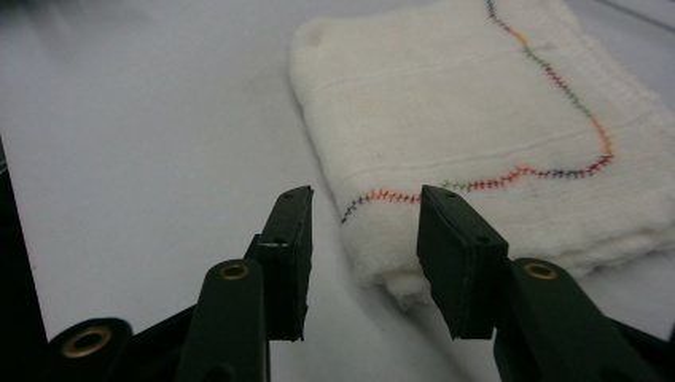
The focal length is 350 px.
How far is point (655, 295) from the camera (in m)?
0.113
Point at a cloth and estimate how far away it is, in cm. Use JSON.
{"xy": [465, 97], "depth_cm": 14.7}
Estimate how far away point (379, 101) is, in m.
0.152
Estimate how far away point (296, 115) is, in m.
0.177
